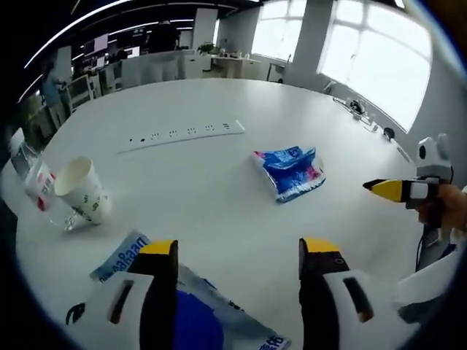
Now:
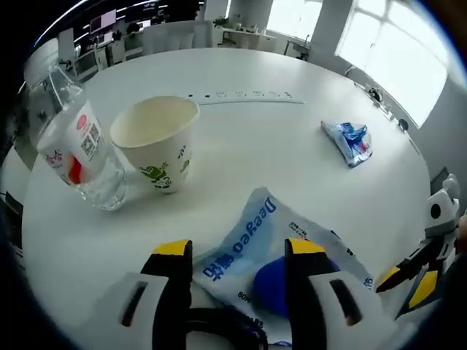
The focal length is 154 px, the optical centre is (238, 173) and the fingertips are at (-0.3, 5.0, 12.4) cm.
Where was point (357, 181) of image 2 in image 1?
[286, 219]
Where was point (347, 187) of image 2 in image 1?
[266, 227]
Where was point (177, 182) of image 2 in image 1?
[96, 217]
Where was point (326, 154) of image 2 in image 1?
[250, 190]
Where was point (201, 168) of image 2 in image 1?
[118, 207]
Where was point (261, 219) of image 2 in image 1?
[134, 253]
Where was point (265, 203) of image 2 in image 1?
[137, 241]
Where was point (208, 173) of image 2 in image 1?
[120, 212]
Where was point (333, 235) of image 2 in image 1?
[207, 284]
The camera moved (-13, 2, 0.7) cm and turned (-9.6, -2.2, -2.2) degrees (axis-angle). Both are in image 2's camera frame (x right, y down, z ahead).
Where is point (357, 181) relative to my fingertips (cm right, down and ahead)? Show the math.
Same point in image 1: (286, 219)
Lens distortion: too large to triangulate
Depth ≈ 21.0 cm
Right of the camera ≈ 20.6 cm
Down from the camera ≈ 1.4 cm
From the fingertips = (right, down, depth) - fingertips = (20.6, 1.4, 21.0) - (-0.3, 5.0, 12.4) = (20.9, -3.6, 8.6) cm
Would the fingertips close on that exact spot? no
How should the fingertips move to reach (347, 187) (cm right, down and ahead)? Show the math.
Same point in image 1: (266, 227)
Lens distortion: too large to triangulate
Depth ≈ 19.9 cm
Right of the camera ≈ 17.3 cm
Down from the camera ≈ 2.1 cm
From the fingertips = (right, down, depth) - fingertips = (17.3, 2.1, 19.9) - (-0.3, 5.0, 12.4) = (17.6, -2.9, 7.5) cm
Would the fingertips close on that exact spot? no
